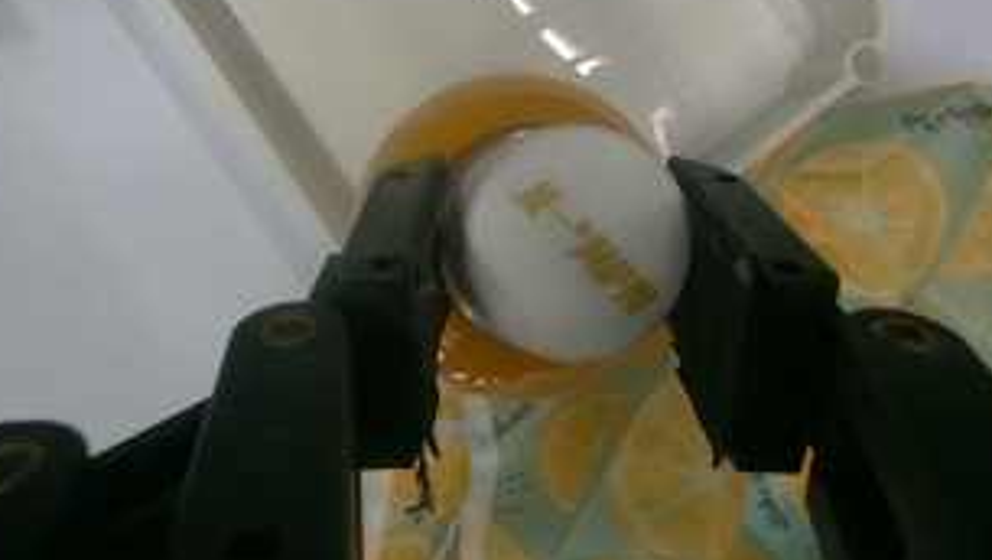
What's the z-distance of the white bottle cap from the camera? Measure in inches. Roughly is fine. Tell me briefly.
Answer:
Looks like 4 inches.
Am I right that the white bottle cap is wider than 2 inches? Answer yes or no.
Answer:
No.
